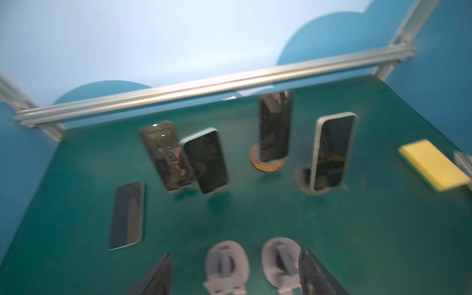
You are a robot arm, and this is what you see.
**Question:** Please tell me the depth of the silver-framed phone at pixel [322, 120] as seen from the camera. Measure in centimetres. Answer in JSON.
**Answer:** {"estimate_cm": 28.2}

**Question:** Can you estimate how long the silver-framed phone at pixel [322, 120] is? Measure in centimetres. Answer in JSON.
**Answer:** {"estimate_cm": 14.2}

